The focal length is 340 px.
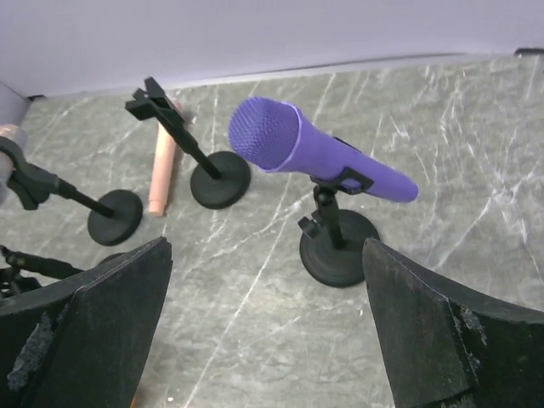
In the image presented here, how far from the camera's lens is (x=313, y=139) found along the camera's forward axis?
0.752 ft

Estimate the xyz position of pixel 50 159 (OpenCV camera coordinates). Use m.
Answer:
(-0.511, -0.096, 0.742)

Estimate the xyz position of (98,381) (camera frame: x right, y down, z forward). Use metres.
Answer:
(-0.049, 0.049, 0.091)

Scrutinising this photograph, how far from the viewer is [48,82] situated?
0.813 metres

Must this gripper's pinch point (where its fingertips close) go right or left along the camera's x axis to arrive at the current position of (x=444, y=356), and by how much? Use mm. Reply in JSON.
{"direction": "right", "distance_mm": 42}

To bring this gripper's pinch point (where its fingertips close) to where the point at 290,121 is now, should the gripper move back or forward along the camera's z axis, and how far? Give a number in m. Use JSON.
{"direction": "forward", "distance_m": 0.064}

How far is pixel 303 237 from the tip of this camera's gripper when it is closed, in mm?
351

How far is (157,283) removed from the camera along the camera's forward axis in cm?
13.2

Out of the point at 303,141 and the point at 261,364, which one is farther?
the point at 261,364

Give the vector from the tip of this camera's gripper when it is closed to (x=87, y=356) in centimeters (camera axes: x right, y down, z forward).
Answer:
(-4.4, 2.2, -6.3)

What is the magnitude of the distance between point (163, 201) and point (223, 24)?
33.1 cm

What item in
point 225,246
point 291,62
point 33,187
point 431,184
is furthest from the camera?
point 291,62

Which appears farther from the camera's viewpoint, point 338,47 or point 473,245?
point 338,47

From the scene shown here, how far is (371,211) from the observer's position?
49.6 cm

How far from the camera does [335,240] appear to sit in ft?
1.440

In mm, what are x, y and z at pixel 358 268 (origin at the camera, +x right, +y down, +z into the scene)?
(108, 89, 452)

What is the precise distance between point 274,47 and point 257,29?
0.047 meters

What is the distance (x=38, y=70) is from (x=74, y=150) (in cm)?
23.3

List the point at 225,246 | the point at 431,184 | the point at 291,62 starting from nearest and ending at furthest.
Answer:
the point at 431,184 → the point at 225,246 → the point at 291,62

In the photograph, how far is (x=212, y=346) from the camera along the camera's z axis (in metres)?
0.477

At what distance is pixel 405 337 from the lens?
97mm

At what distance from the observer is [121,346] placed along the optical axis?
0.338 ft

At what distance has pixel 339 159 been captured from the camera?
0.848 feet

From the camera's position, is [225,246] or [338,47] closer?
[225,246]

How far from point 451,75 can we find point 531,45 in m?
0.127

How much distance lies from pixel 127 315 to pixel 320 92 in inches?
22.62

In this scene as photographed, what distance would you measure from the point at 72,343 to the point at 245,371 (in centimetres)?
42.0
